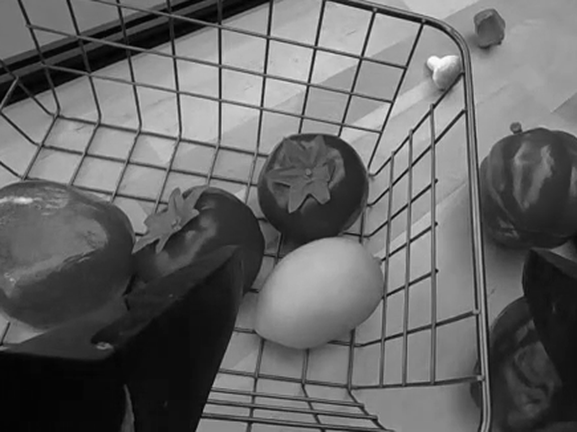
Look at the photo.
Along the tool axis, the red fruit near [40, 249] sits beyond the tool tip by 3in.
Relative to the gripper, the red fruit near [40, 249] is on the left.
